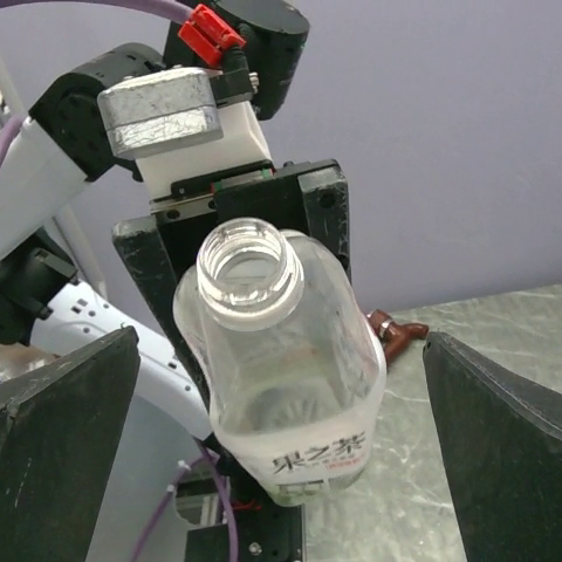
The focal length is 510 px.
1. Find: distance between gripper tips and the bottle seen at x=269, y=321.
Roughly 0.9 centimeters.
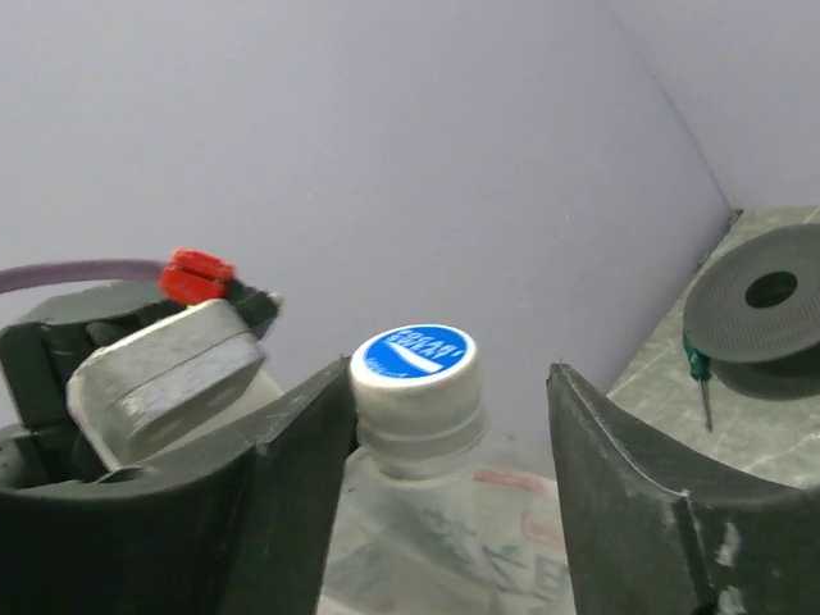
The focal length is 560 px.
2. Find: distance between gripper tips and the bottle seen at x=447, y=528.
Roughly 3.9 centimeters.
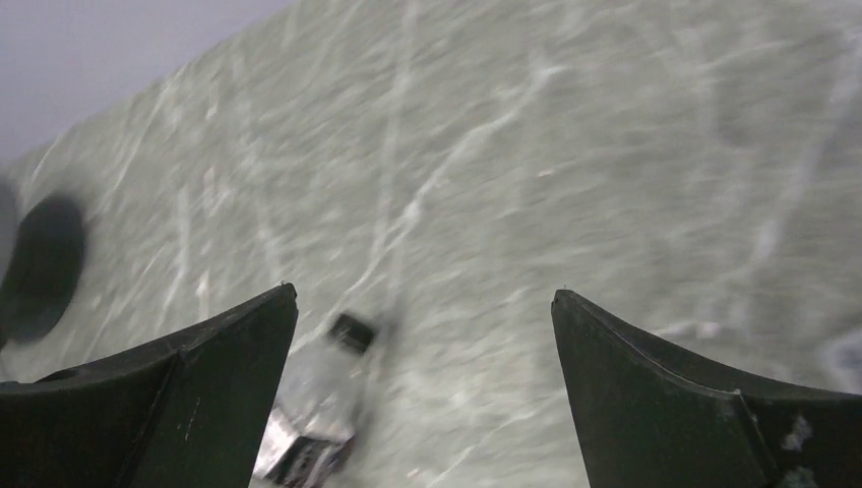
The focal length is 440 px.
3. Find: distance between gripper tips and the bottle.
Roughly 18.0 centimeters.
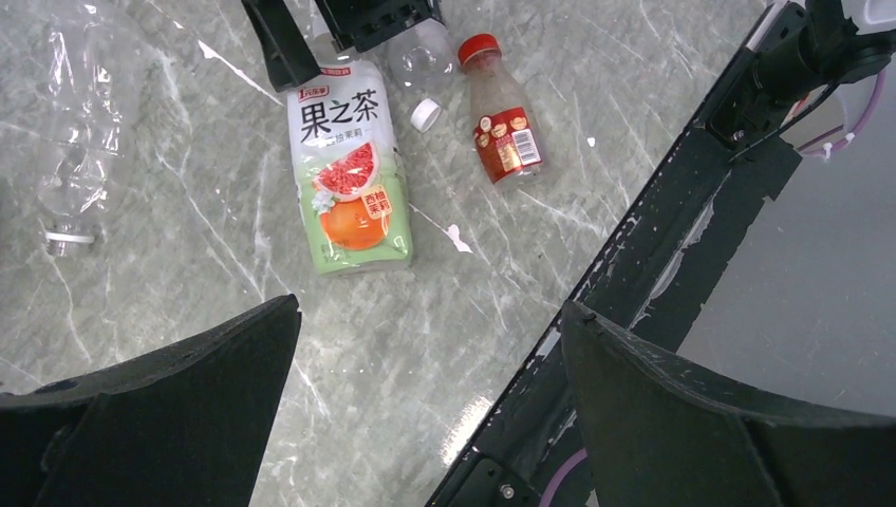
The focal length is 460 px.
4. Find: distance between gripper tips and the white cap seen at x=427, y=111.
Roughly 31.3 centimeters.
